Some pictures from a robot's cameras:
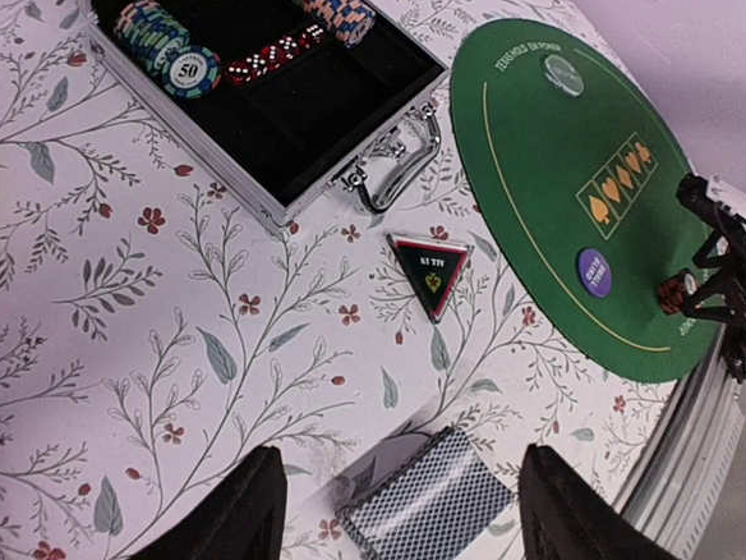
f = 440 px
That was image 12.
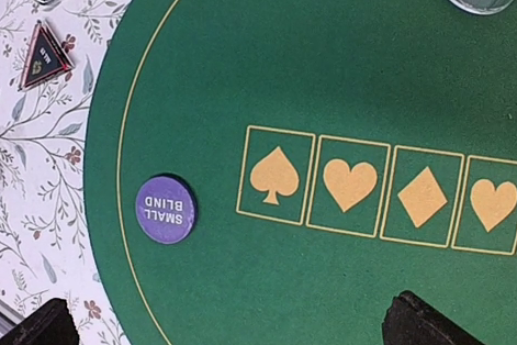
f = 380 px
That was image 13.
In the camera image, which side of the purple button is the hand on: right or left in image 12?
Left.
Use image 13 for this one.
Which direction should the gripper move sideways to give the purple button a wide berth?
Right.
